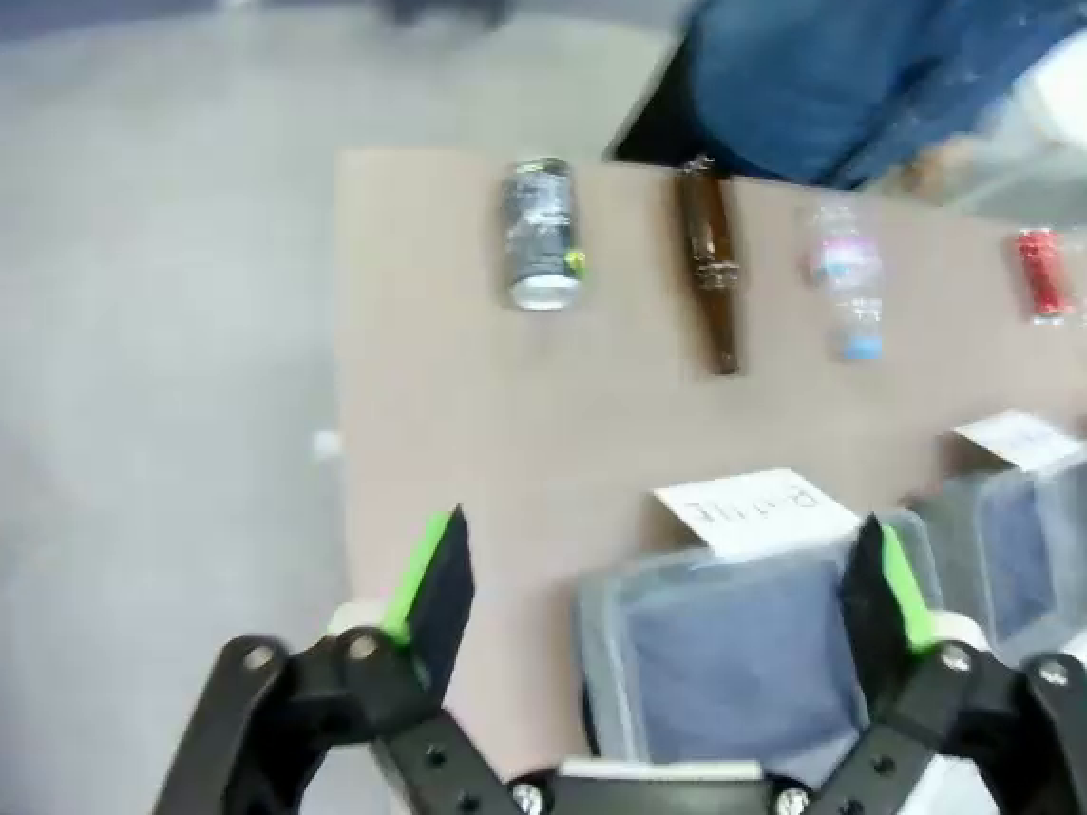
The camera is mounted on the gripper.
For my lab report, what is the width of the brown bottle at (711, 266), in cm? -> 4.0 centimeters
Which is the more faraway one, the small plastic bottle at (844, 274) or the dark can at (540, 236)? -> The small plastic bottle
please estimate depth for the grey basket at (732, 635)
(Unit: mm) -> 513 millimeters
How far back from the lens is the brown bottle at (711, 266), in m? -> 0.566 meters
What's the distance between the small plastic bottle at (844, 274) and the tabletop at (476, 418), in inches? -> 14.9 inches
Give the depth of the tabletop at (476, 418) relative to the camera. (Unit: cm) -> 49.7 centimeters
